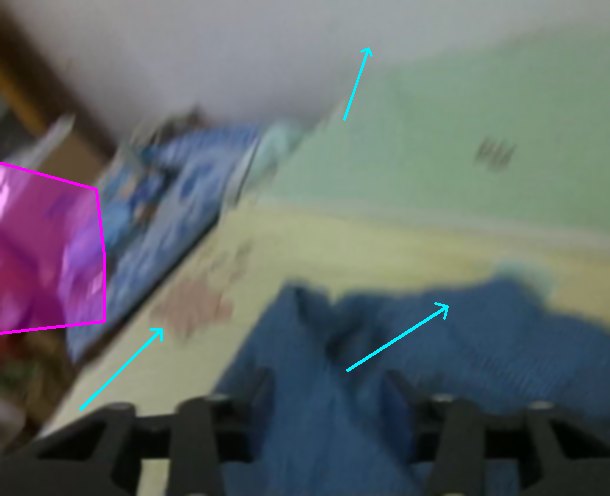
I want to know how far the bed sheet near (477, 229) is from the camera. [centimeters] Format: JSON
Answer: {"estimate_cm": 22.8}
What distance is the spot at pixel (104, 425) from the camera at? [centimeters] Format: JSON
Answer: {"estimate_cm": 7.7}
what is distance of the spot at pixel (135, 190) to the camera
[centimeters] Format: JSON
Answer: {"estimate_cm": 84.4}
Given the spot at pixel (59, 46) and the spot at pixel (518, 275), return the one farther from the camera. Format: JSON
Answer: {"estimate": "spot at pixel (59, 46)"}
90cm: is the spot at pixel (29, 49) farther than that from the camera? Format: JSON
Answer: {"estimate": true}
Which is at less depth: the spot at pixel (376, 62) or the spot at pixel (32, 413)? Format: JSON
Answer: {"estimate": "spot at pixel (376, 62)"}
